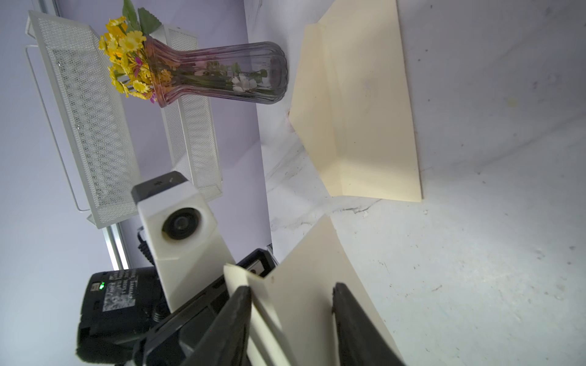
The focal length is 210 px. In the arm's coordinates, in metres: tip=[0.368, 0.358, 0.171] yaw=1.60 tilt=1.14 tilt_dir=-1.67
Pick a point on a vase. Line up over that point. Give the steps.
Vase: pixel (222, 72)
Where the gripper would land: (347, 272)
Offset right in the image ≈ -0.332 m
Offset up in the image ≈ 0.119 m
Image right, in the arm's axes = (cos(yaw), sin(yaw)) = (cos(1.60), sin(1.60)) = (-0.029, 1.000)
Image up, in the arm's axes = (-sin(yaw), cos(yaw)) = (-1.000, -0.029)
Move = offset right * image right + offset up * image up = -0.332 * (-0.029, 1.000) + 0.119 * (-1.000, -0.029) = (-0.109, -0.335) m
Goal = tip + move = (0.368, 0.358) + (-0.109, -0.335) = (0.259, 0.023) m
Distance to move = sqrt((-0.109)^2 + (-0.335)^2) = 0.352 m
Already lined up (within 0.02 m)? 0.352 >= 0.02, so no
